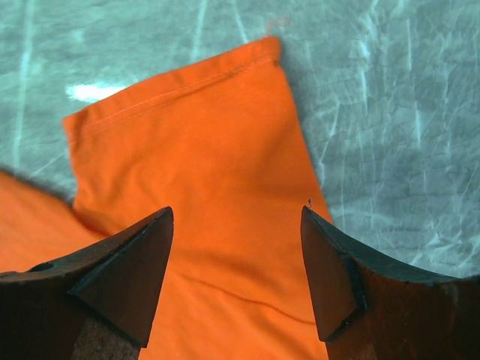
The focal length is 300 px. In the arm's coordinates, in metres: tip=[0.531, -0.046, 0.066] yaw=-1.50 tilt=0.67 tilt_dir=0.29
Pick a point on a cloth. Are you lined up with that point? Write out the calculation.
Cloth: pixel (202, 140)
Spot straight below the gripper: (250, 190)
Error right in the image: about -0.031 m
Error up in the image: about 0.032 m
Image right, in the arm's axes = (cos(yaw), sin(yaw)) = (cos(-1.50), sin(-1.50)) = (0.071, -0.997)
Image up, in the arm's axes = (-sin(yaw), cos(yaw)) = (0.997, 0.071)
Move = error right * image right + error up * image up = -0.031 * (0.071, -0.997) + 0.032 * (0.997, 0.071) = (0.030, 0.033) m
New position = tip + move = (0.531, -0.046) + (0.030, 0.033) = (0.561, -0.013) m
Length of the move = sqrt(0.030^2 + 0.033^2) = 0.045 m
Lined up (within 0.02 m)? 0.045 >= 0.02, so no
